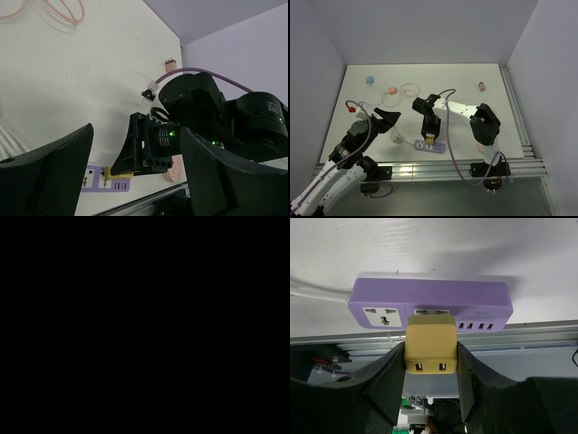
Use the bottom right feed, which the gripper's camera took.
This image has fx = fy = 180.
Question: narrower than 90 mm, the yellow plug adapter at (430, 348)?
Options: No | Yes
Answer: Yes

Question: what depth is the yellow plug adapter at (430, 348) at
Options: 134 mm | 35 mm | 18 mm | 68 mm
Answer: 134 mm

